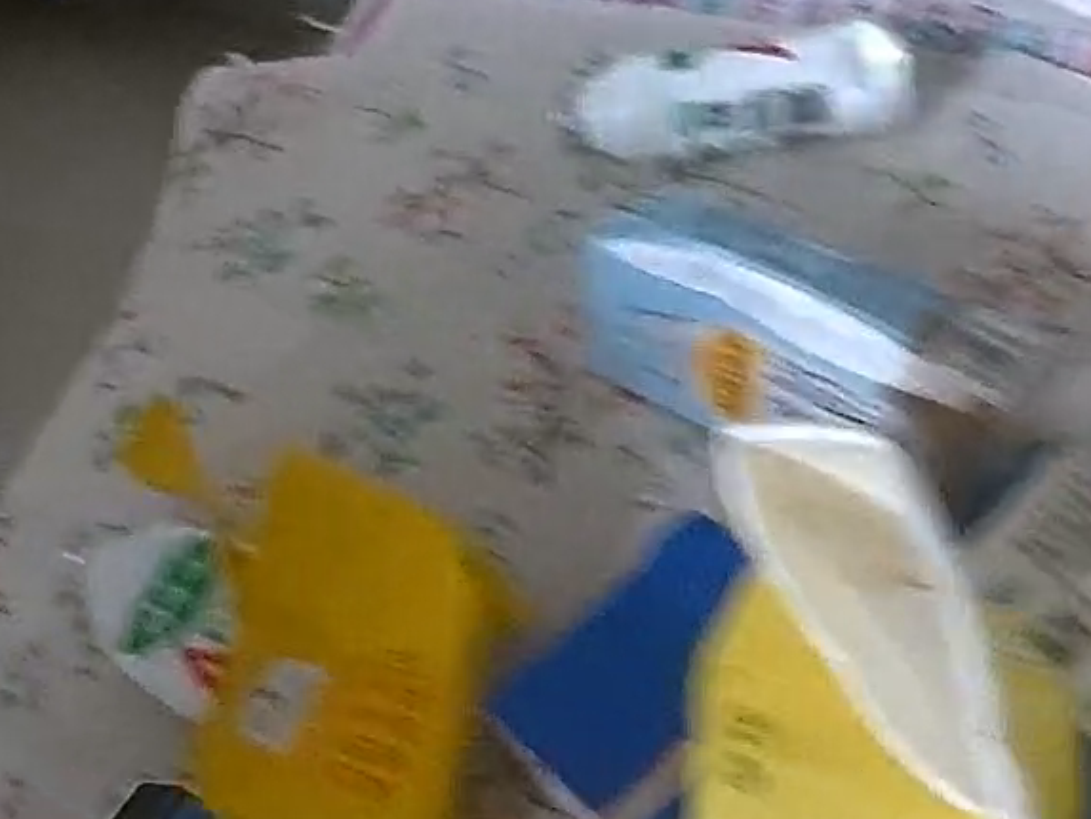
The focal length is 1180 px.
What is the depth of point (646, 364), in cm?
31.6
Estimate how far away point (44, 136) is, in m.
1.084
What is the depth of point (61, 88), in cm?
113.9
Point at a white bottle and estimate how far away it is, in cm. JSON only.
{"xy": [825, 82], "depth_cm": 36.1}
